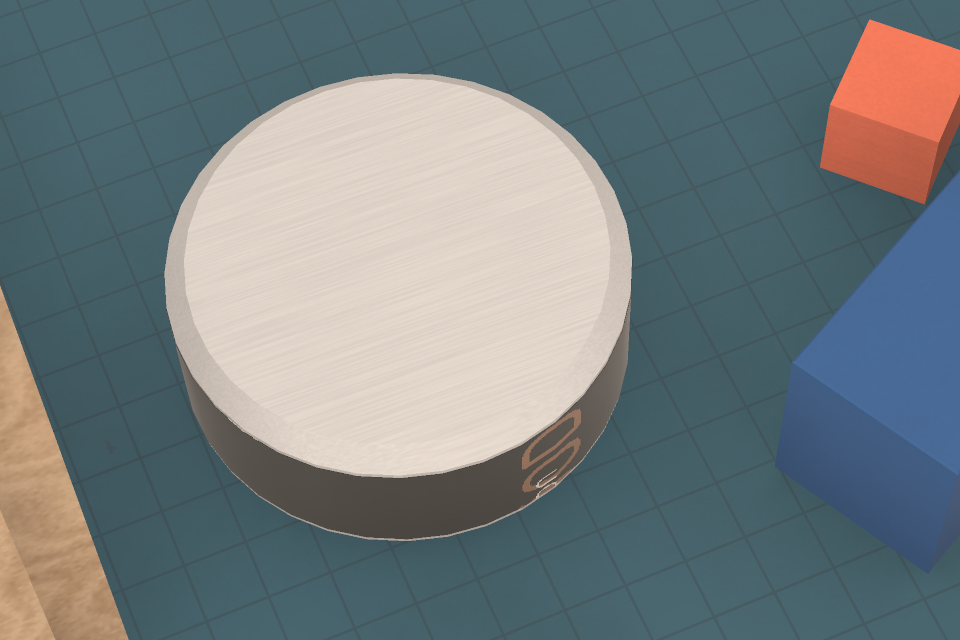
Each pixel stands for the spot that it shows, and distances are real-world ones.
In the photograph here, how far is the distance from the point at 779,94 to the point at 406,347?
0.112 m

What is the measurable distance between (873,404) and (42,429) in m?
0.146

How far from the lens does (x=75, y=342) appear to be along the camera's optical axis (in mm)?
503

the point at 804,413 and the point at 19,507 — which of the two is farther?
the point at 804,413

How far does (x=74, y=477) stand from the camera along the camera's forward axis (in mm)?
488

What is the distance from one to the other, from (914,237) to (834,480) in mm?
47

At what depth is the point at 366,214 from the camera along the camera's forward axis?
1.556 ft

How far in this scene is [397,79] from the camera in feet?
1.604

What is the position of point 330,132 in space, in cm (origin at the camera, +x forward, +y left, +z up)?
(48.3, 2.8, 3.5)

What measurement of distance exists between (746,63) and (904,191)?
4.4 centimetres

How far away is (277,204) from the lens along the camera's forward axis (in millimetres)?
476

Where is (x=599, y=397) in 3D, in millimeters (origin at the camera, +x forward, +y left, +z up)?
(471, -22, -14)

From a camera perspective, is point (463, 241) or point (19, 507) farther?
point (463, 241)

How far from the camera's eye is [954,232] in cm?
46.2

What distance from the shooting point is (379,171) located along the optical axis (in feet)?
1.571

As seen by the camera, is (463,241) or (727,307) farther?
(727,307)

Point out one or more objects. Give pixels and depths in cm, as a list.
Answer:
- block (894, 112): 49.8 cm

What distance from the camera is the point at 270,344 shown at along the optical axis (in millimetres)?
461
